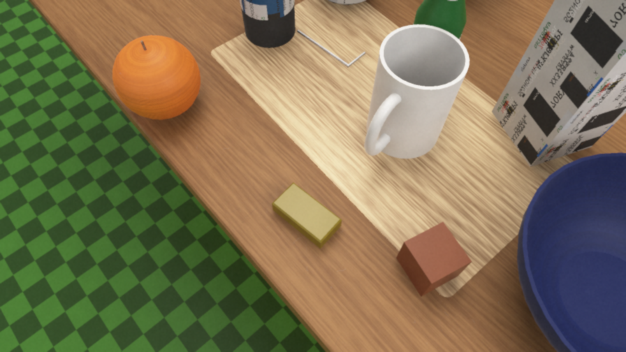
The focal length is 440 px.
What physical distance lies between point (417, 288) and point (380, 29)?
31.3 centimetres

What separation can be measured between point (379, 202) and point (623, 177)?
0.671 ft

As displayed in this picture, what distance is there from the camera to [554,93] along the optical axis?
1.221 feet

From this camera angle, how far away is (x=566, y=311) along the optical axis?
0.359m

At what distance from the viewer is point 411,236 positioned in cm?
39.4

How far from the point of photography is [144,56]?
40.1cm

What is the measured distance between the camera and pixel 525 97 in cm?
40.7

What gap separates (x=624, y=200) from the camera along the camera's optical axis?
37.8 centimetres

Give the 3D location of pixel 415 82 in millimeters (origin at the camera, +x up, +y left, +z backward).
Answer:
(94, -103, -440)

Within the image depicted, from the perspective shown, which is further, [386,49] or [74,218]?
[74,218]

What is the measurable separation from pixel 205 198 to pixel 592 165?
335 mm

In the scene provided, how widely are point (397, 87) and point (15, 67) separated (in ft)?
4.468

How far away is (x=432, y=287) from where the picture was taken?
1.158 feet

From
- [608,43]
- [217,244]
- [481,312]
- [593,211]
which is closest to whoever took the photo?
[608,43]

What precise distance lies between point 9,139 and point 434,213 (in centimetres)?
120.6

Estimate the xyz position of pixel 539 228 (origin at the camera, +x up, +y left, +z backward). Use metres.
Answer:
(-0.044, -0.191, -0.371)

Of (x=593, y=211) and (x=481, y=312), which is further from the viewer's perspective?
(x=593, y=211)

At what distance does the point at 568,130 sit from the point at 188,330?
0.817m

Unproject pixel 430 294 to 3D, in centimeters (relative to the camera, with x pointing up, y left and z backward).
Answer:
(-9.9, -9.9, -36.9)

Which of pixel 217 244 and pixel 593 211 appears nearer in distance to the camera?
pixel 593 211

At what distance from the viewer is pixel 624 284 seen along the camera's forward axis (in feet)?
1.213

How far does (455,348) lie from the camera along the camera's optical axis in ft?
1.142

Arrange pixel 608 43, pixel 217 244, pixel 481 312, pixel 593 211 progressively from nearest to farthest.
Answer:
pixel 608 43 → pixel 481 312 → pixel 593 211 → pixel 217 244
